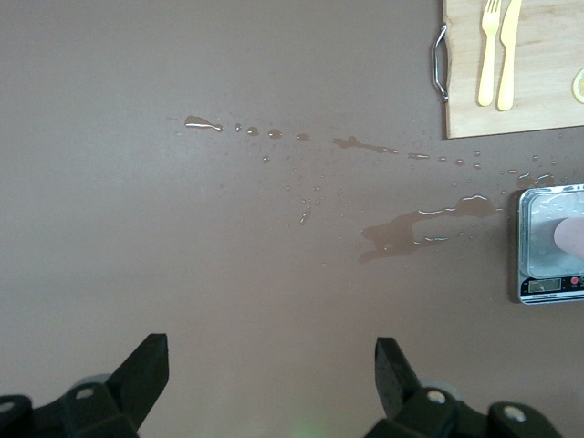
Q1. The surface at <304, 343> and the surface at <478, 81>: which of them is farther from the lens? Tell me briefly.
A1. It would be the surface at <304, 343>.

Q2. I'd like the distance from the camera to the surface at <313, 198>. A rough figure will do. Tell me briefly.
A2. I'd say 0.61 meters.

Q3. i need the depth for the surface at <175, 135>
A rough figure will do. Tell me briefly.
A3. I'd estimate 0.59 meters.

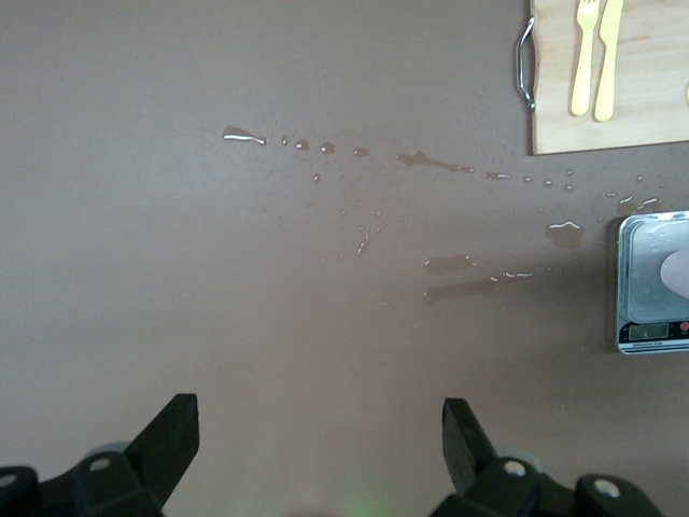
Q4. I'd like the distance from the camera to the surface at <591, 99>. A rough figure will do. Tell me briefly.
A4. I'd say 0.54 meters.

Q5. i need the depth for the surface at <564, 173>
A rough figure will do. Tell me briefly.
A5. I'd estimate 0.58 meters.

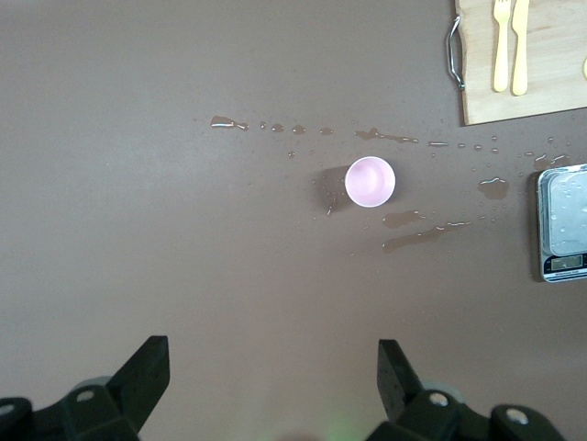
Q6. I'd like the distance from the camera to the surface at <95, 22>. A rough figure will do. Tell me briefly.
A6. I'd say 0.58 meters.

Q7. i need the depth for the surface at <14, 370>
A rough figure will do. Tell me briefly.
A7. I'd estimate 0.68 meters.

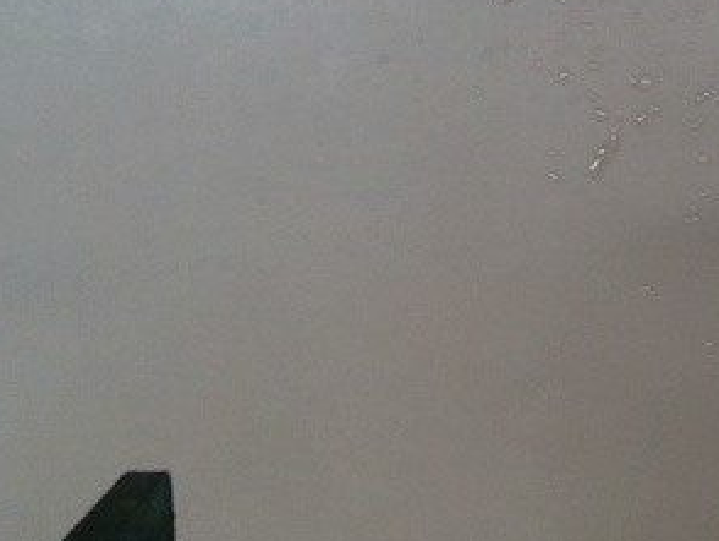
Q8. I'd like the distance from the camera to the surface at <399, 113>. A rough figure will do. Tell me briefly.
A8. I'd say 0.60 meters.

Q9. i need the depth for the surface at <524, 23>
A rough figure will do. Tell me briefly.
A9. I'd estimate 0.57 meters.

